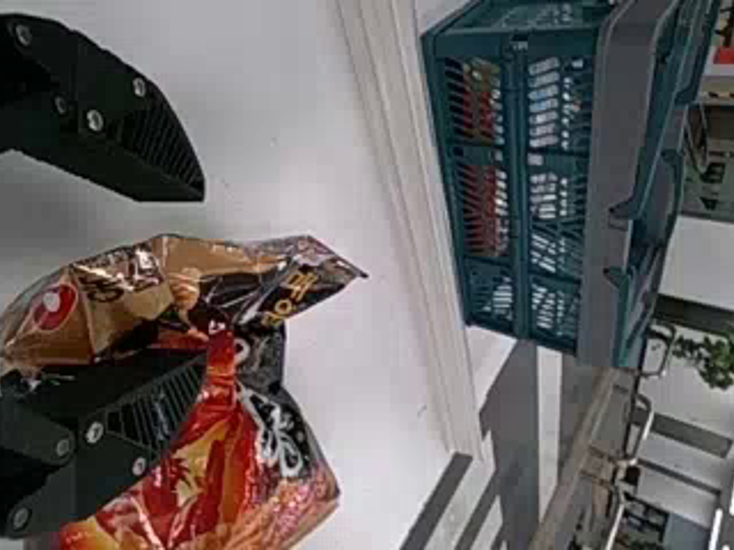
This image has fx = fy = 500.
Could you estimate how much farther the spot at pixel x=664, y=358 is from the camera than the spot at pixel x=480, y=480? In mm, please. Leave out the unit.
=> 4473
Order the spot at pixel x=30, y=170 and the spot at pixel x=572, y=415 by distance to the camera: which is closest?
=> spot at pixel x=30, y=170
Which of the two, the spot at pixel x=579, y=269 or the spot at pixel x=214, y=276, is further from the camera?
=> spot at pixel x=579, y=269
Please determine how far apart the spot at pixel x=30, y=170 and the spot at pixel x=540, y=211 are. In mm, please. Leave out the unit.
=> 334
How far is the spot at pixel x=480, y=480 away from the spot at pixel x=572, y=415? In mm, please. Leave out the unit.
=> 2938
Estimate the camera's range to the spot at pixel x=540, y=211. In mm, please. Leave out the unit.
=> 391
